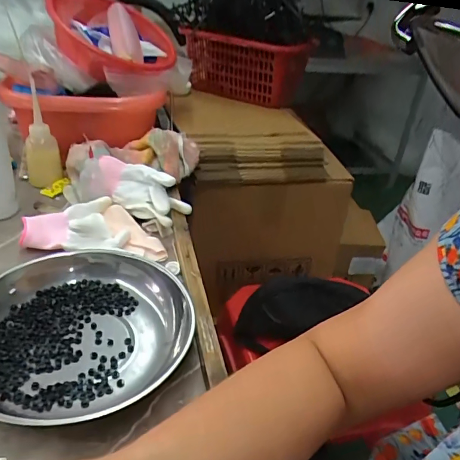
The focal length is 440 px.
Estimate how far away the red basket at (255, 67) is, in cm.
99.0
